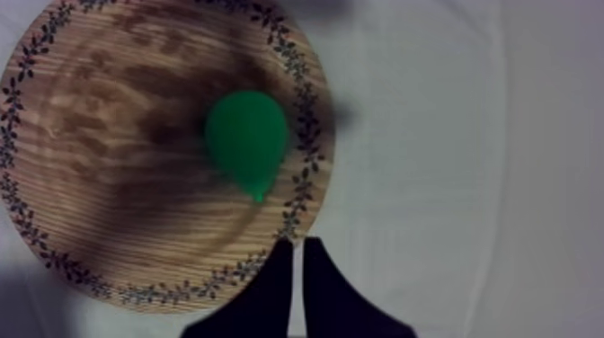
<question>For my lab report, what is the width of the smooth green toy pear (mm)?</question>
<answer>62</answer>
